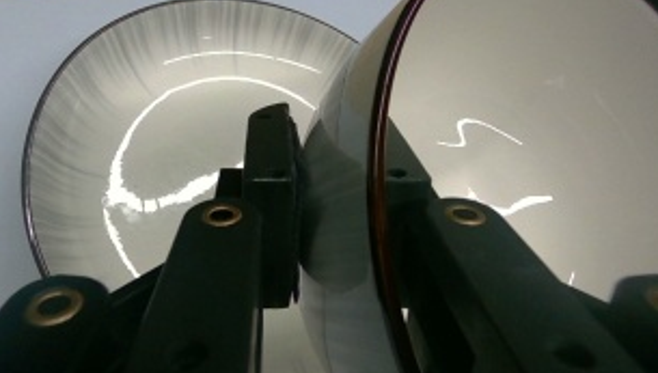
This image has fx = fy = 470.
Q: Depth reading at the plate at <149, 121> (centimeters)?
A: 19.7 cm.
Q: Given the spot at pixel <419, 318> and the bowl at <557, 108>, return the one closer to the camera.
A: The spot at pixel <419, 318>.
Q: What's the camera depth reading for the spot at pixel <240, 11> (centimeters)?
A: 21.6 cm.
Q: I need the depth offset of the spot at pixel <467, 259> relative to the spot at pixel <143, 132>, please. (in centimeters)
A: -13.1 cm.
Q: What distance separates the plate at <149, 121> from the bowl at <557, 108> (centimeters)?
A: 15.5 cm.
